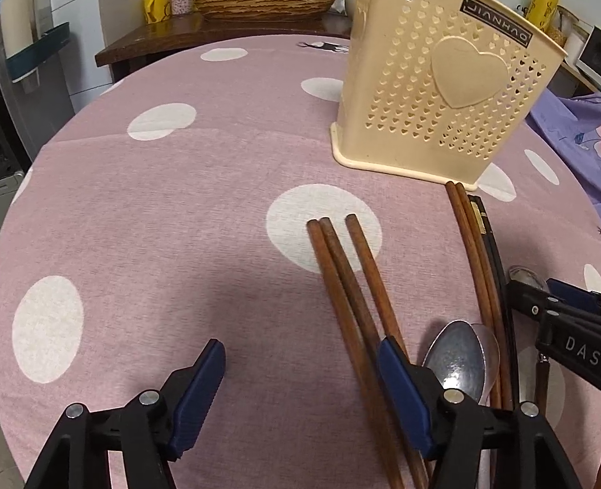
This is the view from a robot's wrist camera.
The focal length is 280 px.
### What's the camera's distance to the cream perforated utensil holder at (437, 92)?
~14.5 cm.

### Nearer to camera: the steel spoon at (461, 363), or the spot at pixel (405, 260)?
The steel spoon at (461, 363).

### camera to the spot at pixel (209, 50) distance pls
~35.4 cm.

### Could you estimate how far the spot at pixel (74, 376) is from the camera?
~10.0 cm.

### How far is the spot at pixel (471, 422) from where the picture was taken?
~5.3 cm.

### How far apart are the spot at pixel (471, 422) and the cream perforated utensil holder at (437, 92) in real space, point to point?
~17.5 cm.

